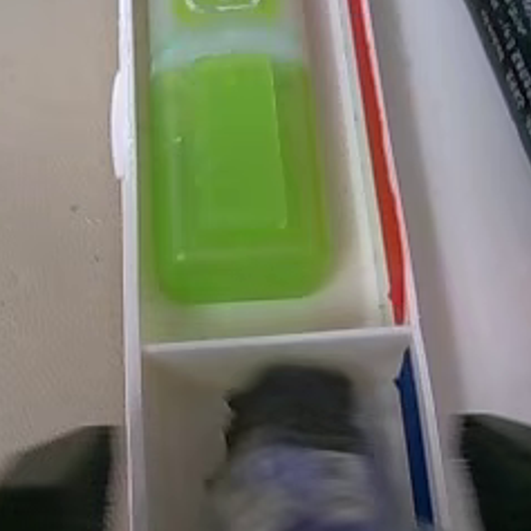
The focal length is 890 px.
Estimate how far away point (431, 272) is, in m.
0.14
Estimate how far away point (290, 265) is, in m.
0.13
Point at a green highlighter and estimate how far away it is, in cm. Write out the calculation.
Location: (238, 182)
Endpoints: (150, 70), (307, 65)
Size in pixels = √((307 − 150)² + (70 − 65)²) = 157 px
Real size ≈ 2.5 cm
Depth = focal length × real size ÷ size in pixels = 890 × 2.5 ÷ 157 = 14.2 cm
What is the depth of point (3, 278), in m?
0.15
